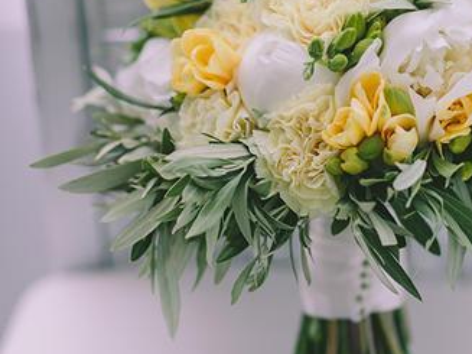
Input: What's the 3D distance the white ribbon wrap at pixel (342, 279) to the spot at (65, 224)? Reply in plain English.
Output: About 29 cm apart.
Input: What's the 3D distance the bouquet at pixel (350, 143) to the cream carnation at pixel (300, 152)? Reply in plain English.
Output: ~3 cm
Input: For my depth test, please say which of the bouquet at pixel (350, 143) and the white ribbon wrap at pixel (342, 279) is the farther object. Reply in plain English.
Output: The white ribbon wrap is further.
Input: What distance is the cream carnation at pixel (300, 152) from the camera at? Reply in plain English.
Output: I'd say 80 cm.
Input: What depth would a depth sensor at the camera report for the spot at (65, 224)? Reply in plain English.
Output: The spot at (65, 224) sits about 111 cm away.
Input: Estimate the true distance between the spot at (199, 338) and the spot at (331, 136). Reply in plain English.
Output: My estimate is 34 cm.
